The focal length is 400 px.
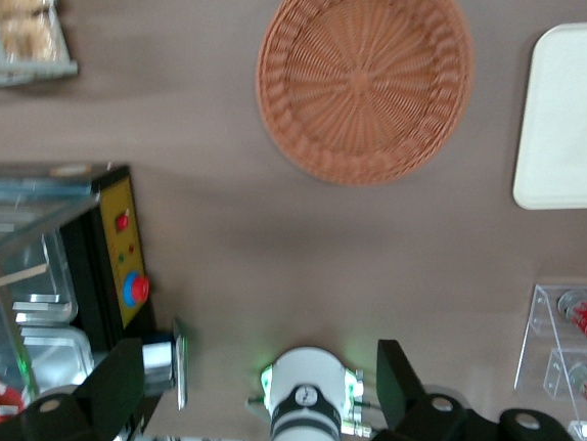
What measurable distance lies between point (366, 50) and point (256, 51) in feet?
0.534

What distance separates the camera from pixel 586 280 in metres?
0.677

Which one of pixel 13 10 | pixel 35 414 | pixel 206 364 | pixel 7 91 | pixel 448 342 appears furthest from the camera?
pixel 206 364

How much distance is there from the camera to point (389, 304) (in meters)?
0.724

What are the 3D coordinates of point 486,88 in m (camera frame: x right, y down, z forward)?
(0.285, -0.195, 0.583)

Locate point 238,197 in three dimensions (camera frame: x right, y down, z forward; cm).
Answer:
(-9.3, -3.8, 67.4)

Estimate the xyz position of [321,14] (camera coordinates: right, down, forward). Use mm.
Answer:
(40, -290, 555)

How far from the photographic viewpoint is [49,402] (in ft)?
0.347

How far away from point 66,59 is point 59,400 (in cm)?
63.1

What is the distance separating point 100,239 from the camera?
583mm

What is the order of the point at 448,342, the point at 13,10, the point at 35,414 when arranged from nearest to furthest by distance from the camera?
the point at 35,414
the point at 13,10
the point at 448,342

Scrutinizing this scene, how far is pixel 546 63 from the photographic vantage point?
1.850 feet

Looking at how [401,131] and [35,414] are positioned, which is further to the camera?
[401,131]

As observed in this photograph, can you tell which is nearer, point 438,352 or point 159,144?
point 159,144

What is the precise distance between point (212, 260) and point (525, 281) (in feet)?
1.814

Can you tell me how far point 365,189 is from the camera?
0.652 meters

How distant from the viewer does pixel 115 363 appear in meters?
0.127

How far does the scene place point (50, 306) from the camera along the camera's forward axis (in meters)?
0.648

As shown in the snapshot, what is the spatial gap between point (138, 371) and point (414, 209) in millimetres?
577

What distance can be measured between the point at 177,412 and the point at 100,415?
85.1cm

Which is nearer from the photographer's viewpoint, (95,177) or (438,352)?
(95,177)

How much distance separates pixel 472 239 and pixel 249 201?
1.261ft

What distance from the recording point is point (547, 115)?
58.8 centimetres
